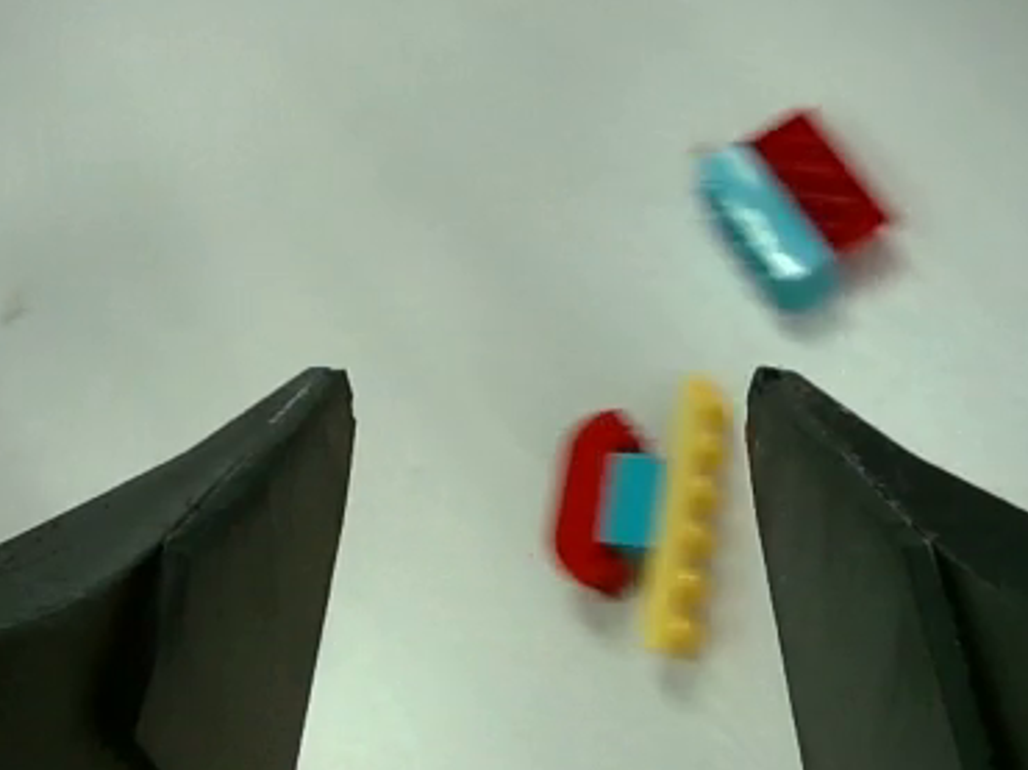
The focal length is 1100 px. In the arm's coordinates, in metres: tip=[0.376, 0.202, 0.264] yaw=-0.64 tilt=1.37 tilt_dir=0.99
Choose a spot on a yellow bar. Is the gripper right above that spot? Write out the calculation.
Yellow bar: pixel (682, 521)
Spot straight below the gripper: (774, 664)
Offset right in the image: about -0.024 m
Offset up in the image: about 0.043 m
Image right, in the arm's axes = (cos(yaw), sin(yaw)) = (cos(-0.64), sin(-0.64)) = (0.802, -0.597)
Image up, in the arm's axes = (-sin(yaw), cos(yaw)) = (0.597, 0.802)
Move = offset right * image right + offset up * image up = -0.024 * (0.802, -0.597) + 0.043 * (0.597, 0.802) = (0.006, 0.049) m
New position = tip + move = (0.376, 0.202) + (0.006, 0.049) = (0.382, 0.251) m
Length of the move = sqrt(0.006^2 + 0.049^2) = 0.049 m
Lined up (within 0.02 m)? 0.049 >= 0.02, so no
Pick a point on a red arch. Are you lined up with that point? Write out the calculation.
Red arch: pixel (584, 501)
Spot straight below the gripper: (774, 664)
Offset right in the image: about -0.058 m
Offset up in the image: about 0.053 m
Image right, in the arm's axes = (cos(yaw), sin(yaw)) = (cos(-0.64), sin(-0.64)) = (0.802, -0.597)
Image up, in the arm's axes = (-sin(yaw), cos(yaw)) = (0.597, 0.802)
Move = offset right * image right + offset up * image up = -0.058 * (0.802, -0.597) + 0.053 * (0.597, 0.802) = (-0.015, 0.077) m
New position = tip + move = (0.376, 0.202) + (-0.015, 0.077) = (0.361, 0.279) m
Length of the move = sqrt((-0.015)^2 + 0.077^2) = 0.078 m
Lined up (within 0.02 m)? 0.078 >= 0.02, so no
